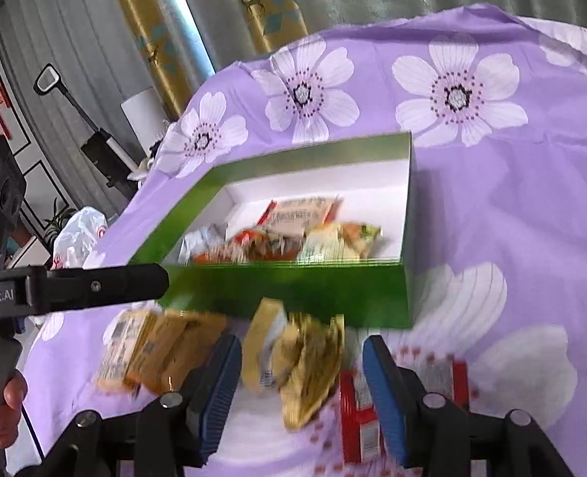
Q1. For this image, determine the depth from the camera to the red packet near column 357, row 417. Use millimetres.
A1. 152 mm from the camera.

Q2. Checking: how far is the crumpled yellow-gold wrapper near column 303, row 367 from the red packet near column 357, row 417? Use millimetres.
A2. They're about 45 mm apart.

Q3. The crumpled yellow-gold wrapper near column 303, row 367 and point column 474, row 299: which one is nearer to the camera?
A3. That would be the crumpled yellow-gold wrapper near column 303, row 367.

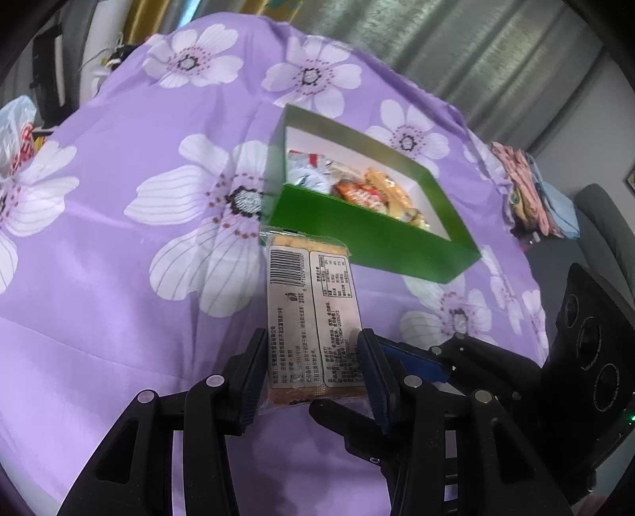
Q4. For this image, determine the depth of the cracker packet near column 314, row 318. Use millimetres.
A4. 125 mm from the camera.

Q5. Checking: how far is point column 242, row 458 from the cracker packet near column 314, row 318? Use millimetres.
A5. They're about 98 mm apart.

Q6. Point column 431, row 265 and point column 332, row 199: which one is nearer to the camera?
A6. That would be point column 332, row 199.

